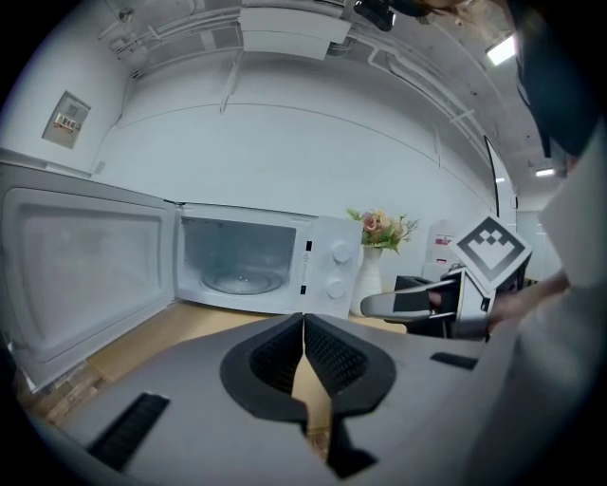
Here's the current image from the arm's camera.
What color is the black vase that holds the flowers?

The vase is white, not black.

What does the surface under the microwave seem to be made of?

Wood or a wood-look material.

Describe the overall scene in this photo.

A wide-angle view looks past dark gripper jaws toward an open, empty white microwave on a light wood-colored surface. Flowers stand beside it, and another gripper-like device with a pixelated square marker is on the right. Behind them are a plain white wall and a ceiling with exposed pipes.

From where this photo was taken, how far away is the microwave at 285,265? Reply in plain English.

It's roughly 58.2 cm from the lens.

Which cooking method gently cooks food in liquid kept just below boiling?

Simmering.

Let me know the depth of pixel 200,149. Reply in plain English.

Around 96.3 cm.

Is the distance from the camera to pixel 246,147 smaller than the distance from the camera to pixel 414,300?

No.

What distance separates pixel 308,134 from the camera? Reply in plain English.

The camera is 109.7 cm from pixel 308,134.

